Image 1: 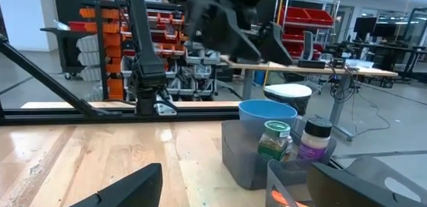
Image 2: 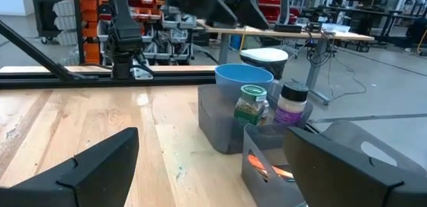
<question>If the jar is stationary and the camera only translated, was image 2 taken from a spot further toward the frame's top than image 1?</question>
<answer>no</answer>
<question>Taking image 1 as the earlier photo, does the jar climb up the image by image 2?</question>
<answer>yes</answer>
